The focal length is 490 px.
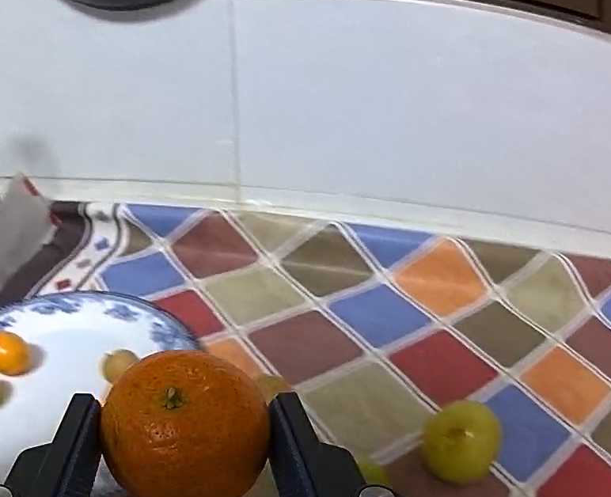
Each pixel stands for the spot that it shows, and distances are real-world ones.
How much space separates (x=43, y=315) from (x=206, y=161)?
0.212 m

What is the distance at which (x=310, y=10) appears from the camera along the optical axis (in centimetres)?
38.2

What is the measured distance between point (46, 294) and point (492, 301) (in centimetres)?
40.2

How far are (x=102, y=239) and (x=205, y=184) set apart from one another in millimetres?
125

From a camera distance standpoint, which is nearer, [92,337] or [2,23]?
[92,337]

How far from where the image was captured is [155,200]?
1.548 ft

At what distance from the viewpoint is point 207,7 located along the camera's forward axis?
0.386 metres

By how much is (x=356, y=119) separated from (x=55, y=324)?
31.2 cm

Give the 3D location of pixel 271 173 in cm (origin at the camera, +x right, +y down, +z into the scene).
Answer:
(-3.1, -7.1, 46.1)

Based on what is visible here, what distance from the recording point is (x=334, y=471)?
8.3 centimetres

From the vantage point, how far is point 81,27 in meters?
0.399

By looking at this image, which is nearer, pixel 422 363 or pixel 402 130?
pixel 422 363

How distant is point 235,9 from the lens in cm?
38.6

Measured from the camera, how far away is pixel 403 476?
269 mm

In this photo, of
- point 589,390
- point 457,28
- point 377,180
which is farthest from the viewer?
point 377,180

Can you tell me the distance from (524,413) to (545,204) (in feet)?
0.703

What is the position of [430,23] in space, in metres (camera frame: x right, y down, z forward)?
(0.115, -0.187, 0.375)

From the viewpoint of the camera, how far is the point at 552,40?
1.200ft

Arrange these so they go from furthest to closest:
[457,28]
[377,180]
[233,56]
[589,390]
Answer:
[377,180] → [233,56] → [457,28] → [589,390]

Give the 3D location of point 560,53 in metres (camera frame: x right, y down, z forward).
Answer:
(0.237, -0.170, 0.369)

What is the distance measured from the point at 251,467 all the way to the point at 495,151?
39.9 centimetres

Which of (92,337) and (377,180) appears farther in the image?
(377,180)

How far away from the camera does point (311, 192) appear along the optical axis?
1.528 feet
